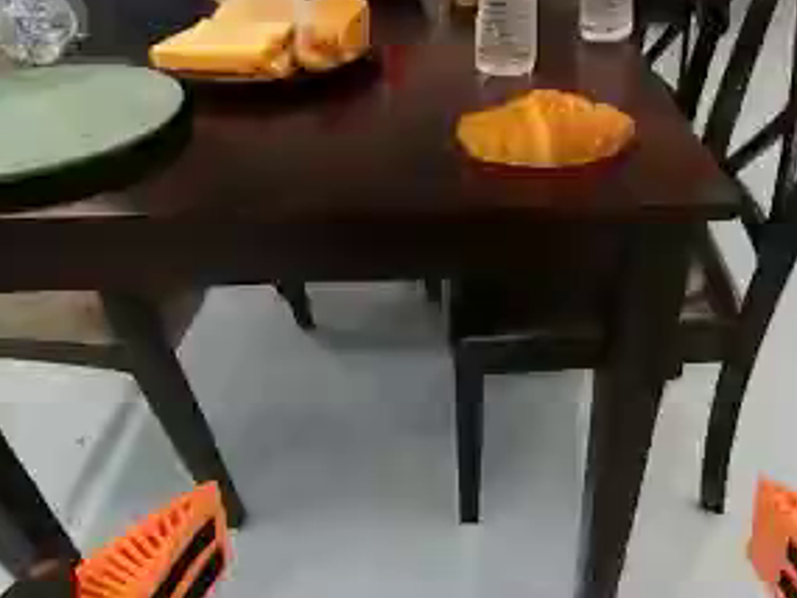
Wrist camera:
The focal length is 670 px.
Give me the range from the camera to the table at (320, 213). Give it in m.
Approx. 0.489 m
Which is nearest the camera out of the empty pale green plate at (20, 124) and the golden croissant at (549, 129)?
The golden croissant
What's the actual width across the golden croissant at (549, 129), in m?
Approx. 0.062 m
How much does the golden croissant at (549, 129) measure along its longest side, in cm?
Approx. 14.5 cm
